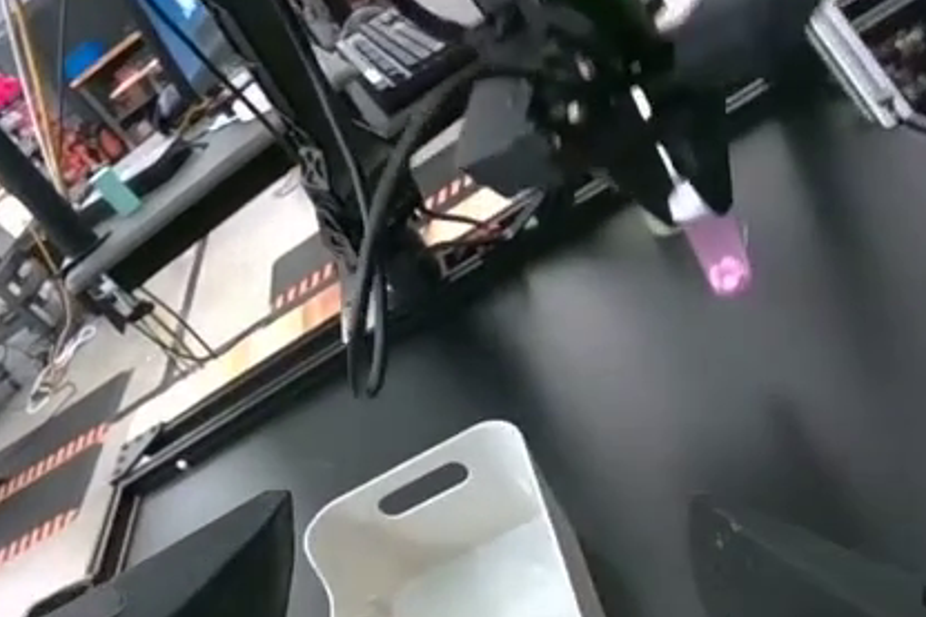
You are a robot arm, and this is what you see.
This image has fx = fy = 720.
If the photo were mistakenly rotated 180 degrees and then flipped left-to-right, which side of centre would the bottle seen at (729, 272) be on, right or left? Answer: right
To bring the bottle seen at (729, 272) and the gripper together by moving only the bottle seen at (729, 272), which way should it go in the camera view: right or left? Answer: left
